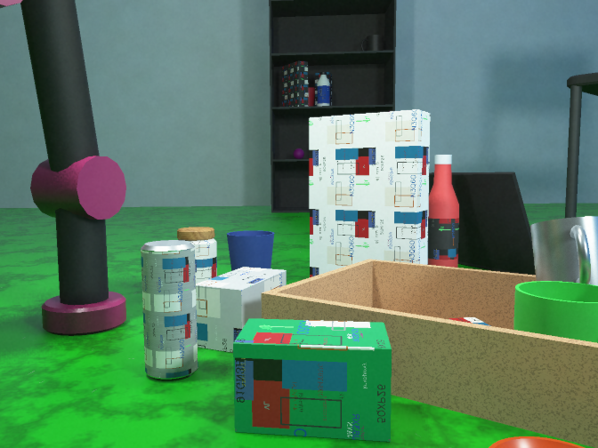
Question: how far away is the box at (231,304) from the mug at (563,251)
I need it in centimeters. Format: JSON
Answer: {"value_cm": 34.9}

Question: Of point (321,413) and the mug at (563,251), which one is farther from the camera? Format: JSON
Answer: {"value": "mug at (563,251)"}

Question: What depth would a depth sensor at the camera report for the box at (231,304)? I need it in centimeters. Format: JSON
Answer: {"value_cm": 57.9}

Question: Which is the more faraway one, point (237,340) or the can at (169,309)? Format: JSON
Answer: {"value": "can at (169,309)"}

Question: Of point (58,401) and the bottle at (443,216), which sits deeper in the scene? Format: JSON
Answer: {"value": "bottle at (443,216)"}

